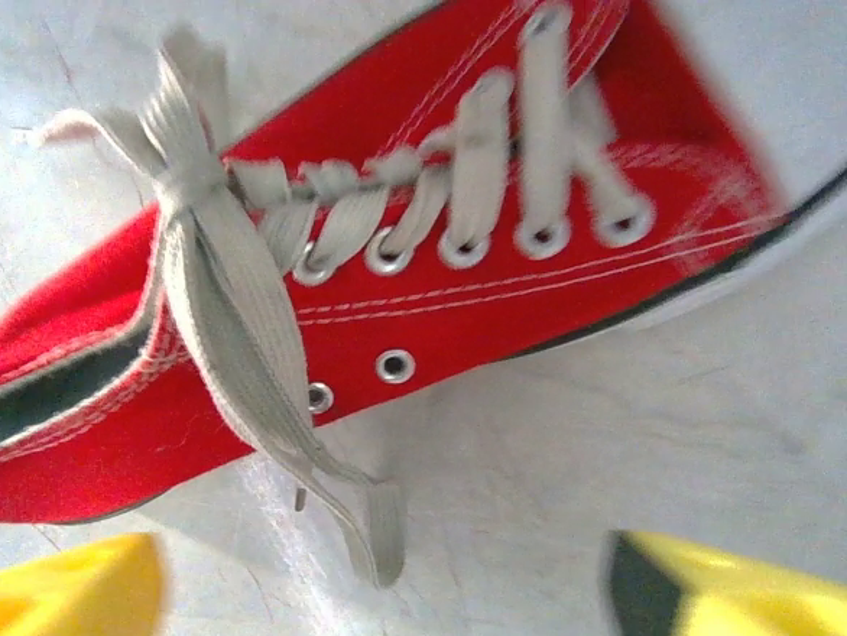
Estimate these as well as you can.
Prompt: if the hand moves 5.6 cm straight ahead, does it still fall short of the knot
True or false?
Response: false

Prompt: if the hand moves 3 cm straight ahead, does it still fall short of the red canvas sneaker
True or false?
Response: true

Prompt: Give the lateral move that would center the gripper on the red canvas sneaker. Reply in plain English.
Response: 2.6 cm to the right or so.

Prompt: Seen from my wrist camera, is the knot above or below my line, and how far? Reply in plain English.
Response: Just 5.5 cm up.

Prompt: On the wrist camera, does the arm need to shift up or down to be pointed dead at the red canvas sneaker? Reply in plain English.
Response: Nudge it up.

